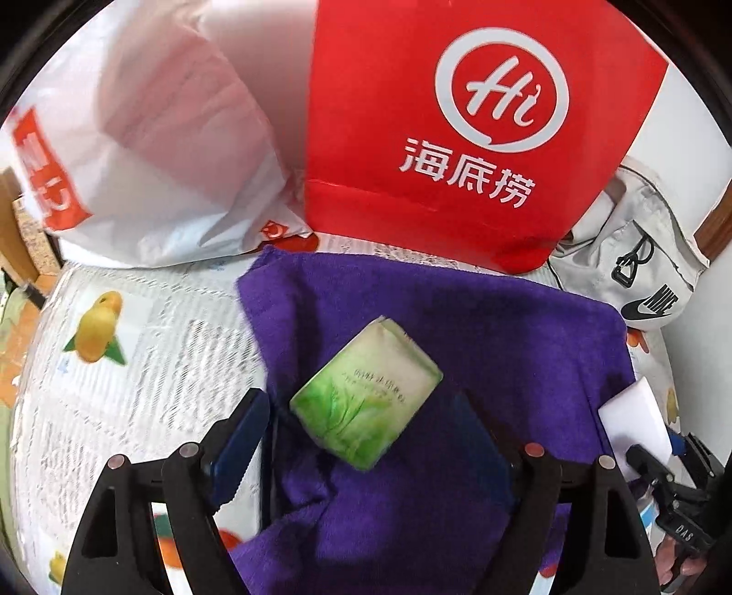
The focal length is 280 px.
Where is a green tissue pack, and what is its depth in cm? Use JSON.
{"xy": [366, 396], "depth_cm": 14.0}
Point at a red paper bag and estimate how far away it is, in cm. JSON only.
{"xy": [458, 128], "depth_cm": 13.5}
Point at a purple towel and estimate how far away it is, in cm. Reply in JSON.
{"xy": [458, 330], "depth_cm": 20.0}
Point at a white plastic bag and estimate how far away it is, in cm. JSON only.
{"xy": [151, 151], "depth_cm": 9.0}
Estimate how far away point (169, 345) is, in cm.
16.1
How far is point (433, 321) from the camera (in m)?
0.196
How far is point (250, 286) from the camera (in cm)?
15.5
